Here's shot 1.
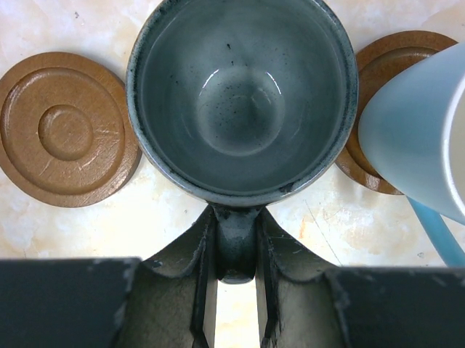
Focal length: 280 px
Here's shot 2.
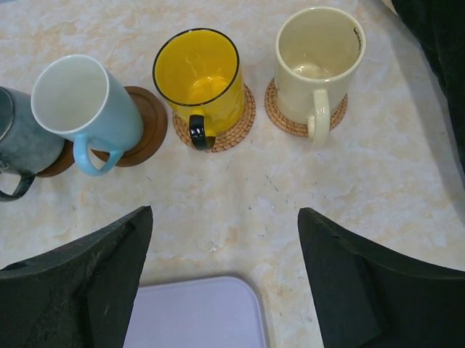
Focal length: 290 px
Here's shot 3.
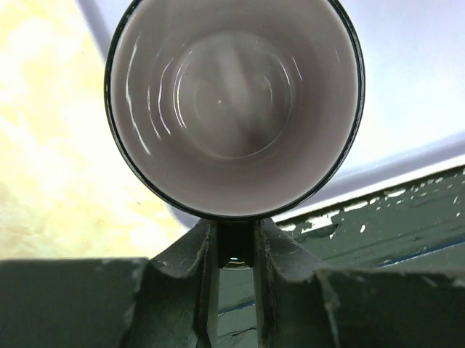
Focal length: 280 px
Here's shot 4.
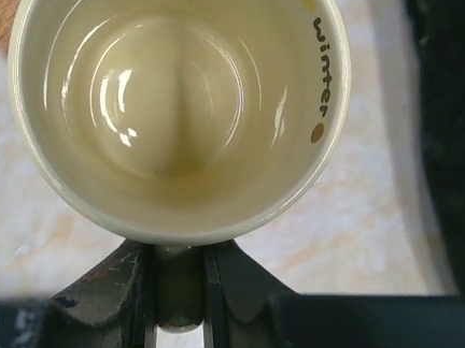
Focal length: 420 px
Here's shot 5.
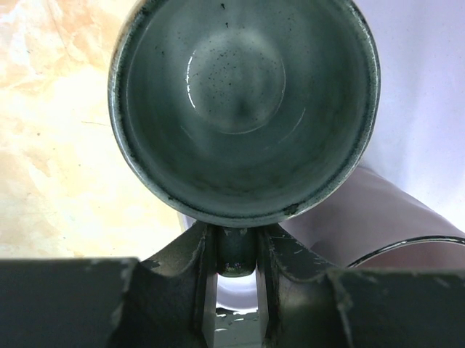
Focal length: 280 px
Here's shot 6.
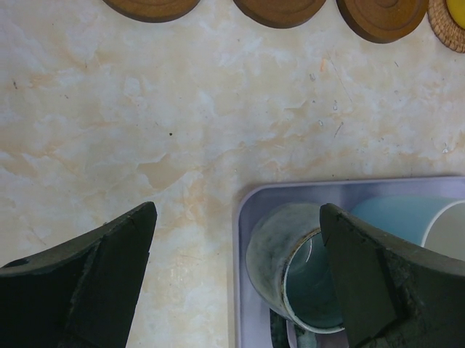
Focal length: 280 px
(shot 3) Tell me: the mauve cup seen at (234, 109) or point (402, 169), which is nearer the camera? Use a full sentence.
Of the mauve cup seen at (234, 109) and point (402, 169), the camera is closer to the mauve cup seen at (234, 109).
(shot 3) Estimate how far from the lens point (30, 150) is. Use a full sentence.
The camera is separated from point (30, 150) by 20.7 centimetres.
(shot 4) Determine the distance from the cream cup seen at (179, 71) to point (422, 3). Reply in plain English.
Straight-line distance, the cream cup seen at (179, 71) to point (422, 3): 26.9 centimetres.
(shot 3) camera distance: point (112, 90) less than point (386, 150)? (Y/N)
Y
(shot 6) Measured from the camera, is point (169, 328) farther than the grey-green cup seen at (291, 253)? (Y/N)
Y
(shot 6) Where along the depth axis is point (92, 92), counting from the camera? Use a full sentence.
Point (92, 92) lies at roughly 24.0 centimetres from the camera.
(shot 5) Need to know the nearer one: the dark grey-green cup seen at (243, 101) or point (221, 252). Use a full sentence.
Of the dark grey-green cup seen at (243, 101) and point (221, 252), the camera is closer to point (221, 252).
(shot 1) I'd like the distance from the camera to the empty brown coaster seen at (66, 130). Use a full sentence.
From where the picture was taken, the empty brown coaster seen at (66, 130) is about 20.4 centimetres away.
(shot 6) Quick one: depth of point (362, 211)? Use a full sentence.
Point (362, 211) appears at a camera distance of 28.0 centimetres.
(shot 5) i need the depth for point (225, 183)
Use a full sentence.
Point (225, 183) sits 10.2 centimetres from the camera.
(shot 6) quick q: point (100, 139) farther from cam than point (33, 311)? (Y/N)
Y
